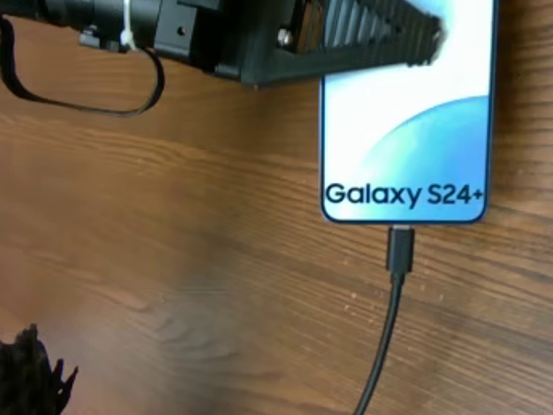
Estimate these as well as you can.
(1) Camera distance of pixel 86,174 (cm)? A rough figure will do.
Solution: 61 cm
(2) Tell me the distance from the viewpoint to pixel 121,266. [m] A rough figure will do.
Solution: 0.56 m
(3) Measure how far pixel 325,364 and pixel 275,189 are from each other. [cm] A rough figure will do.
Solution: 13 cm
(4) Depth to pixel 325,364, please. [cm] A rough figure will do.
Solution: 37 cm
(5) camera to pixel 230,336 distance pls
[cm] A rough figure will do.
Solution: 45 cm
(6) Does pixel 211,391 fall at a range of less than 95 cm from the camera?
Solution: Yes
